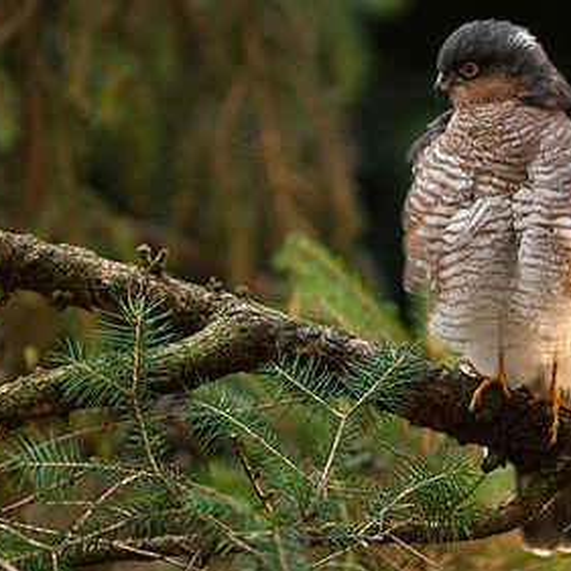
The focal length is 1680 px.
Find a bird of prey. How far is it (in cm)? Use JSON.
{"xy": [525, 236], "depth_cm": 86.1}
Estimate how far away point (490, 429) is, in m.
0.830
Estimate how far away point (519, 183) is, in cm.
87.3
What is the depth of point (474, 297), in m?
0.883
